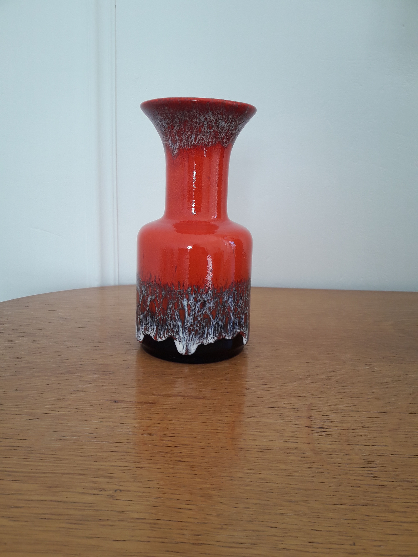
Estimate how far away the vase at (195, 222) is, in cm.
42.4
